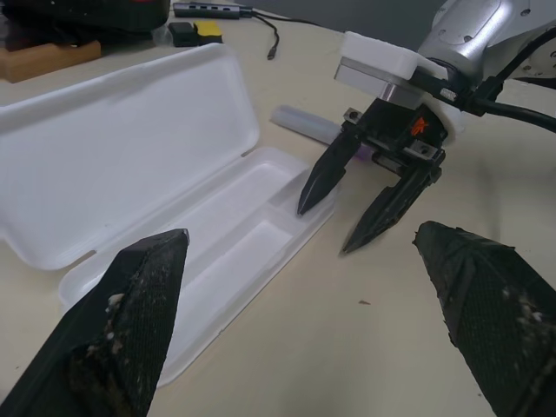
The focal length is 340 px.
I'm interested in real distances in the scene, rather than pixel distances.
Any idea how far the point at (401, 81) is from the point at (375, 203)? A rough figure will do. roughly 9 cm
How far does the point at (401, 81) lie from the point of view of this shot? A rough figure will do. roughly 17 cm
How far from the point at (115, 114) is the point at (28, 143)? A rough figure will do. roughly 6 cm
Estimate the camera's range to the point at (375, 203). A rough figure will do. roughly 24 cm
